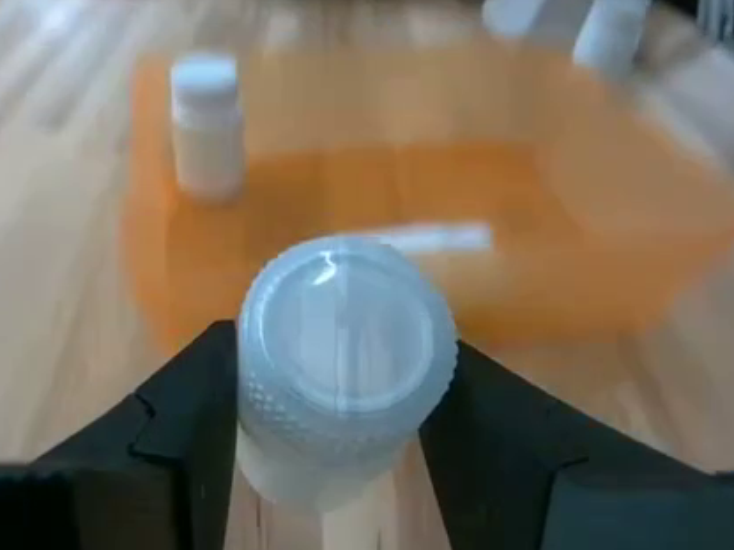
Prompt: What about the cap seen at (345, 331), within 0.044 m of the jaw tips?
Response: Yes.

